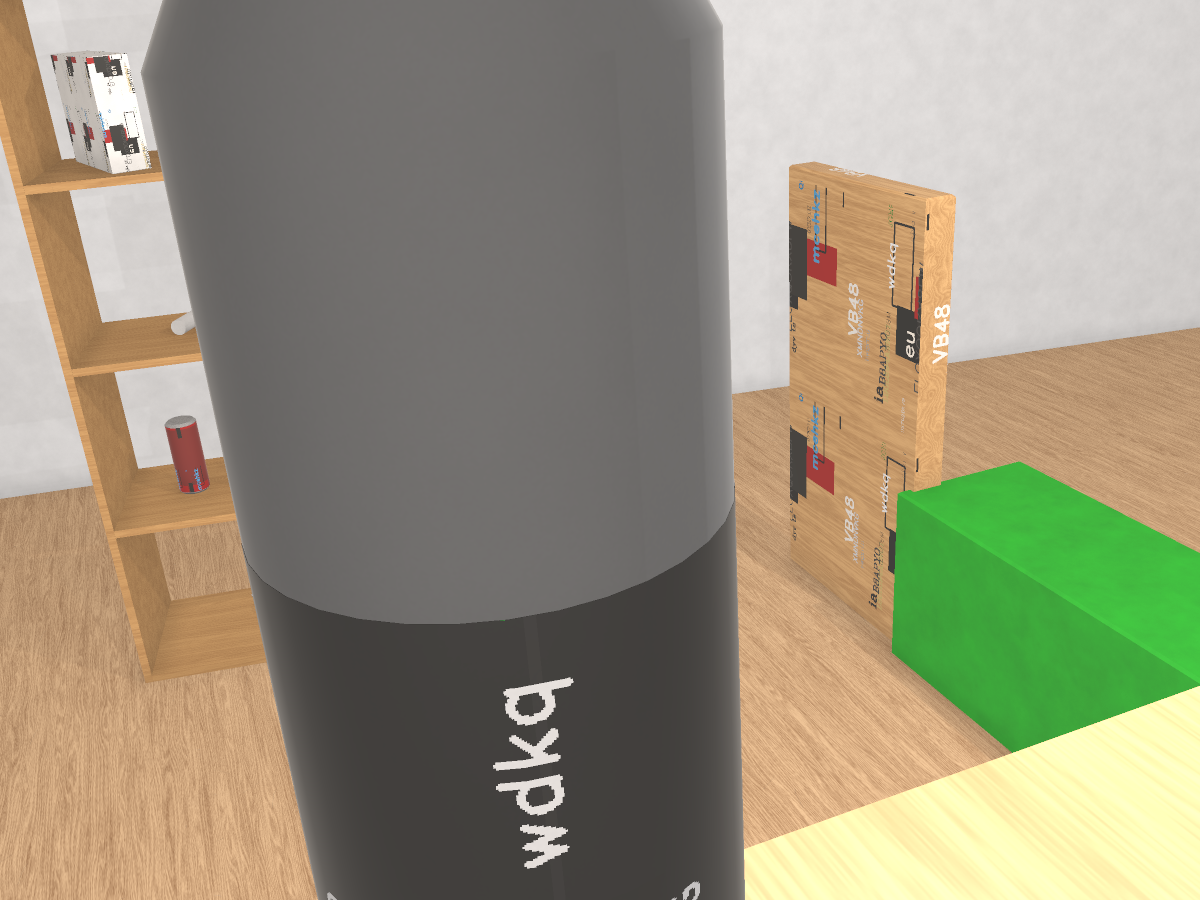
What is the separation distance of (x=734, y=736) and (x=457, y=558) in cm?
7.6

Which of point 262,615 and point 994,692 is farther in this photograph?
point 994,692

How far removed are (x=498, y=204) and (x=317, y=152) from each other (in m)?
0.023

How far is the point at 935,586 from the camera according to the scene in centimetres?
182.0

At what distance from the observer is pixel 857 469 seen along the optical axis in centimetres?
200.5

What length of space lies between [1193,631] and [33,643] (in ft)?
6.525

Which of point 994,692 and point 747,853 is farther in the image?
point 994,692

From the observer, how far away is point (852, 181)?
1842 mm

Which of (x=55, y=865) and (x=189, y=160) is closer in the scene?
(x=189, y=160)

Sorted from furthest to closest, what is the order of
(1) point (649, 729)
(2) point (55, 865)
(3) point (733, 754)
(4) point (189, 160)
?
(2) point (55, 865)
(3) point (733, 754)
(1) point (649, 729)
(4) point (189, 160)

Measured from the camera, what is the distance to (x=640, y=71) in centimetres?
15.1

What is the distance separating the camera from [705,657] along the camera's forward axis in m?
0.194

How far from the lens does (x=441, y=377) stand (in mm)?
155

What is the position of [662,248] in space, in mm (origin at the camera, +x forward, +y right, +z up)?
(162, 9, 28)

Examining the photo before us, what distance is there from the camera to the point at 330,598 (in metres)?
0.174

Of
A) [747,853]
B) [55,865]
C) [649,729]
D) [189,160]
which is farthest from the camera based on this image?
[55,865]

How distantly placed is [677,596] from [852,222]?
5.800 ft

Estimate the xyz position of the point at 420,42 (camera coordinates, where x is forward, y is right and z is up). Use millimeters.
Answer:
(140, -22, 49)

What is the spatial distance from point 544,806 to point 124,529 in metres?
1.938

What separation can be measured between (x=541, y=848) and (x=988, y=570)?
5.277 feet

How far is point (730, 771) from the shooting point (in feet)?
0.699

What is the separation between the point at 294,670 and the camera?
18.8cm

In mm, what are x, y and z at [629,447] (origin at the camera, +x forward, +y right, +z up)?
(168, 4, 0)
